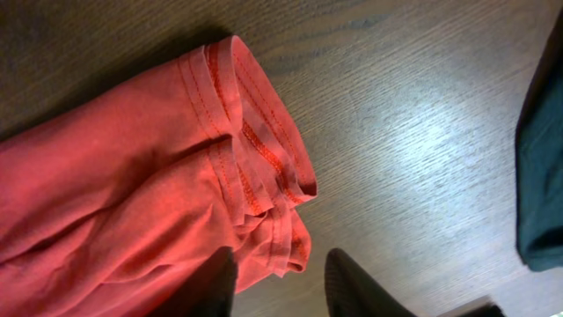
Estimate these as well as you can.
For the red cloth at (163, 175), what's the left/right correction for the gripper?
A) left 0.066 m
B) right 0.066 m
=> A
Is the red cloth still farther away than 0.1 m along the line the tool tip is pointing?
A) Yes
B) No
=> B
